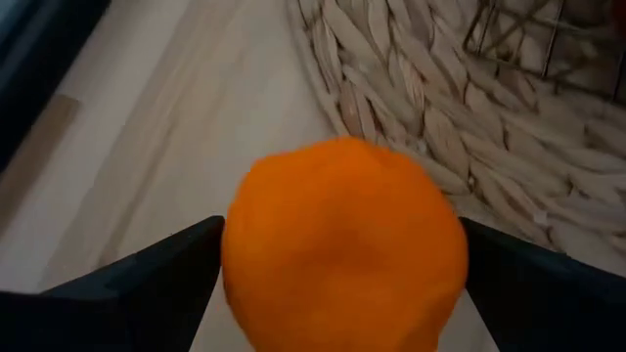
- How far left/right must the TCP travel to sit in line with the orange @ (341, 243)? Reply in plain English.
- For the orange @ (341, 243): 0.4 cm to the left.
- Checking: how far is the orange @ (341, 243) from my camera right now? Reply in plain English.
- Somewhere near 7.3 cm.
